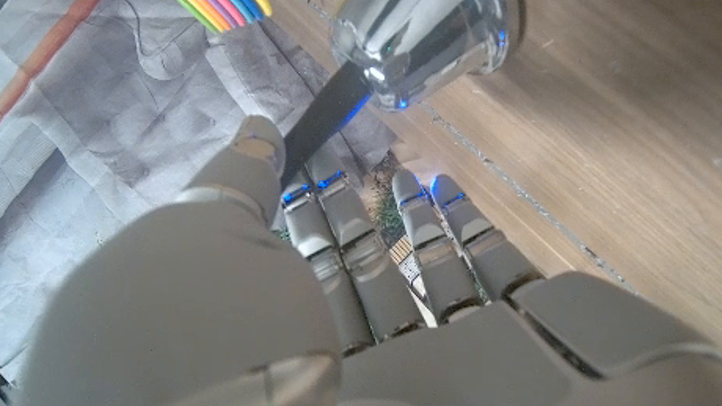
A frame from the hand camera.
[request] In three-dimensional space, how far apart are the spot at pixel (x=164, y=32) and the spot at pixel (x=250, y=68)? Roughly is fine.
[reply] 19 cm
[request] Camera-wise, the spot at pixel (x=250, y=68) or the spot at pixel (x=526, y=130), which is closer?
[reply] The spot at pixel (x=526, y=130)
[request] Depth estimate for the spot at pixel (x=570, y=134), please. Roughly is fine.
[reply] 17 cm
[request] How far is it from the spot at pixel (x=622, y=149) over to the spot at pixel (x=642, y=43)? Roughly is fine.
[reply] 6 cm
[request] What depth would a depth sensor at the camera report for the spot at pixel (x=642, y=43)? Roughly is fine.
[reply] 10 cm
